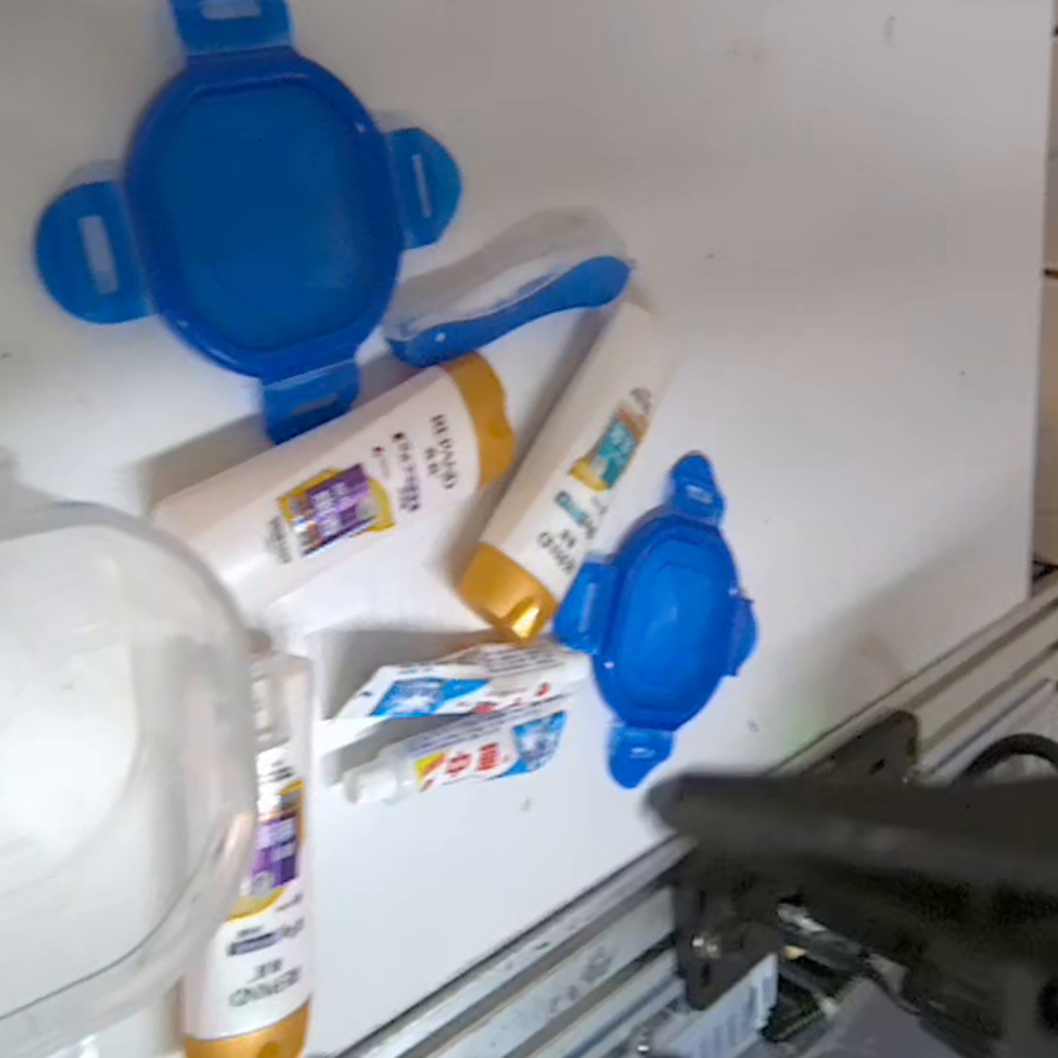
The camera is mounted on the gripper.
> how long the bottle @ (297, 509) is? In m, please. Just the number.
0.103
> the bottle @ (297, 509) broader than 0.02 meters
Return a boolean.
True
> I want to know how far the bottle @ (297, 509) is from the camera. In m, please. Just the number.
0.306
